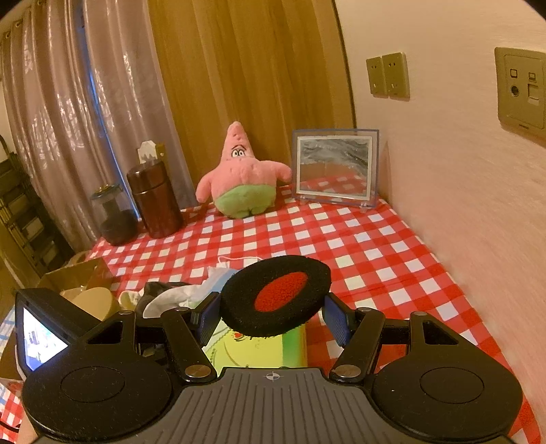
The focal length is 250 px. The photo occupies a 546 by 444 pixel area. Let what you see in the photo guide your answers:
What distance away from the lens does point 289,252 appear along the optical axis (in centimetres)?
48.0

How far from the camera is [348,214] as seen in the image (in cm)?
54.6

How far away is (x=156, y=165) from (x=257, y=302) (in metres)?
0.568

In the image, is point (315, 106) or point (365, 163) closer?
point (365, 163)

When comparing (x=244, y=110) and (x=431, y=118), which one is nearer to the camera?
(x=431, y=118)

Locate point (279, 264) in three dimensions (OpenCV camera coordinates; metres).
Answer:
(0.005, 0.018, 0.170)

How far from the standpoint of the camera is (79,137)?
52.12 inches

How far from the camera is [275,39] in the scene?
0.524 m

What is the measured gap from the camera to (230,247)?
0.537m

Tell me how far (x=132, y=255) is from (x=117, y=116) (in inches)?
50.40

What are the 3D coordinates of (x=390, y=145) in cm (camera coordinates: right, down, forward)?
(25.6, -19.8, 48.6)

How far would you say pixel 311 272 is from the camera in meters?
0.157

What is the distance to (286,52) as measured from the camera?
54.6 cm

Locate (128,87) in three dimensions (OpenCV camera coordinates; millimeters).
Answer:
(-897, -930, 1207)

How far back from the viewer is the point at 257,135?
67.0 centimetres

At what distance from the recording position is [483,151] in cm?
21.7

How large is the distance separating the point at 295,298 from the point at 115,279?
0.541 metres

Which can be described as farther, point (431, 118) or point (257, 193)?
point (257, 193)

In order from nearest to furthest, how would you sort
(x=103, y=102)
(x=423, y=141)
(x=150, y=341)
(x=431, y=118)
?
(x=150, y=341)
(x=431, y=118)
(x=423, y=141)
(x=103, y=102)

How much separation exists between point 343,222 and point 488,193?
324 mm

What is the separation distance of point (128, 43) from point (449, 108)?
1.707 m

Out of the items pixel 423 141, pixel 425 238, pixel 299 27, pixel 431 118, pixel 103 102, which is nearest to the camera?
pixel 431 118

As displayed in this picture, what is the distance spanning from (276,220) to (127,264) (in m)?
0.388
